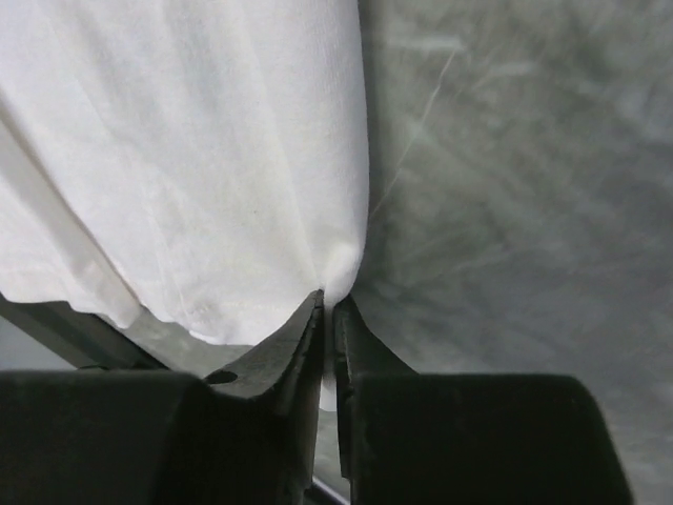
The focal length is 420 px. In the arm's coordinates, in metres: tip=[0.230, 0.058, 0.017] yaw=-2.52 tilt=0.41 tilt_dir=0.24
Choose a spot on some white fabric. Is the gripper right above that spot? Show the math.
White fabric: at (183, 139)
Where the gripper would land: (337, 288)
Gap right in the image: about -0.053 m
Gap up in the image: about 0.051 m
Image right, in the arm's axes = (cos(yaw), sin(yaw)) = (cos(-2.52), sin(-2.52)) = (-0.813, -0.582)
Image up, in the arm's axes = (-sin(yaw), cos(yaw)) = (0.582, -0.813)
Move = gap right * image right + gap up * image up = -0.053 * (-0.813, -0.582) + 0.051 * (0.582, -0.813) = (0.073, -0.011) m
Goal = tip + move = (0.230, 0.058) + (0.073, -0.011) = (0.303, 0.047) m
Length of the move = sqrt(0.073^2 + (-0.011)^2) = 0.074 m
Lined up (within 0.02 m)? 0.074 >= 0.02, so no
